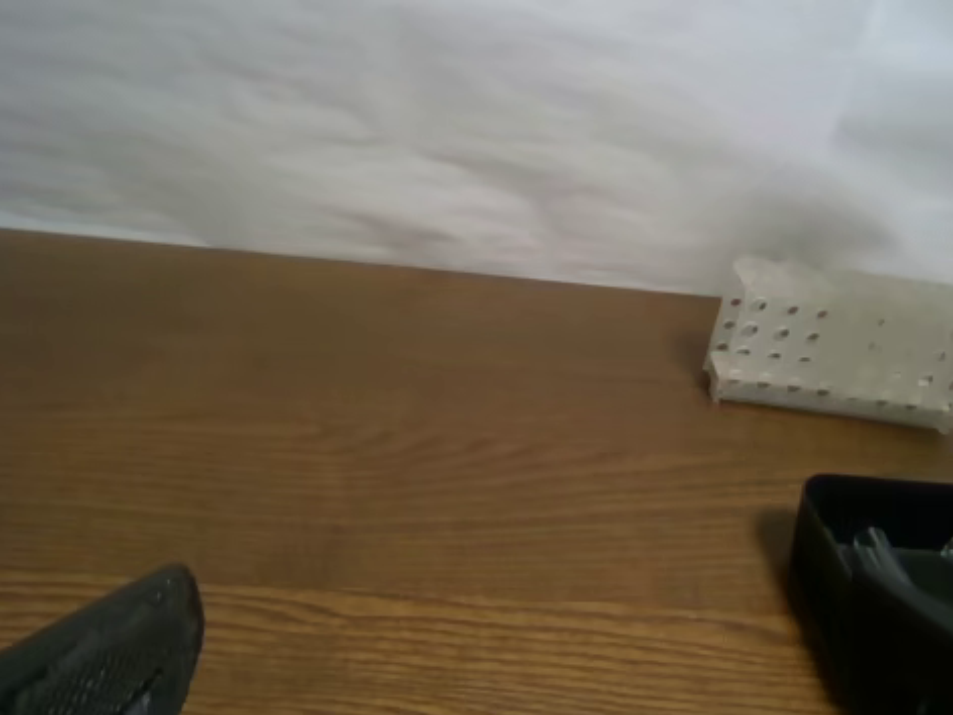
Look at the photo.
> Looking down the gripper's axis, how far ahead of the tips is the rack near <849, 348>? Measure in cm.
36.1 centimetres
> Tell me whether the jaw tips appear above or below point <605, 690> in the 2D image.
above
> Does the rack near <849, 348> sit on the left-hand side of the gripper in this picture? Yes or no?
no
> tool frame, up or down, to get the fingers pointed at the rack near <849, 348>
down
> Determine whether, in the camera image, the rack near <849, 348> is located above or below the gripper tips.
above
